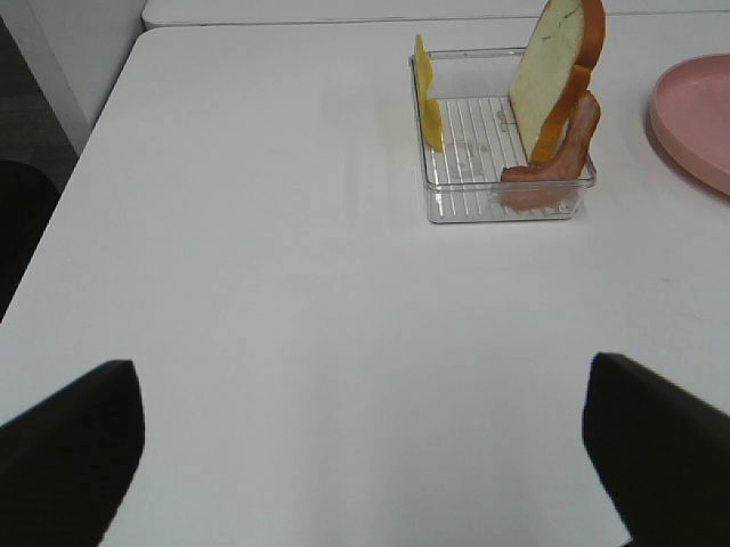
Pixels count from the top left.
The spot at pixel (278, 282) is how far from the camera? 44.1 cm
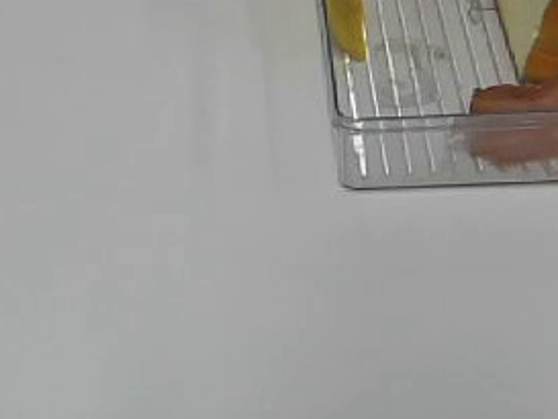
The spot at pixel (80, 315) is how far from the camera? 42.8 cm
